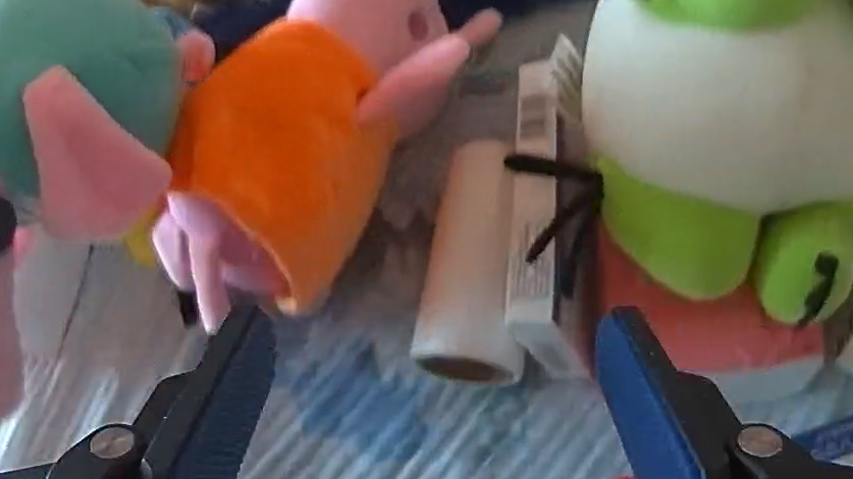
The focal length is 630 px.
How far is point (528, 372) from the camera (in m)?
0.257
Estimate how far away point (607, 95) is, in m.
0.186
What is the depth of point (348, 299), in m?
0.292
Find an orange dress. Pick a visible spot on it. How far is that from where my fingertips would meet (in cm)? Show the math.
Where the fingertips would meet: pixel (440, 325), depth ~ 12.9 cm
Orange dress: pixel (270, 138), depth ~ 21.7 cm
Ahead = object depth - fingertip depth = 21.7 - 12.9 = 8.8 cm
Right of the fingertips ~ -5.9 cm
Down from the fingertips ~ -4.1 cm
Straight-line distance = sqrt(ahead**2 + right**2 + down**2) = sqrt(8.8**2 + (-5.9)**2 + (-4.1)**2) = 11.4 cm
